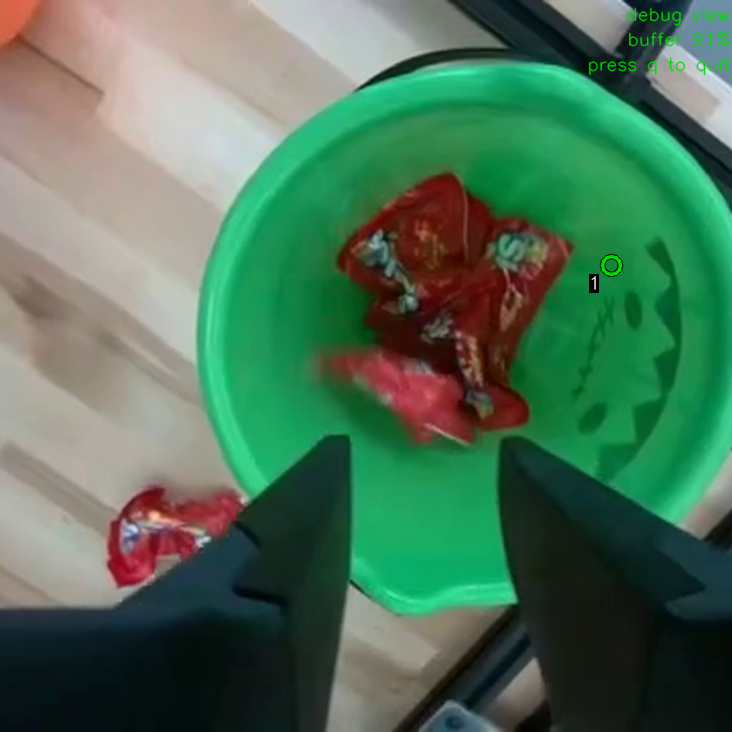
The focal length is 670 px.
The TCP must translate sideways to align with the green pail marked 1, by 3 inches to the right.
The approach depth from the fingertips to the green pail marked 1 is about 7 inches.
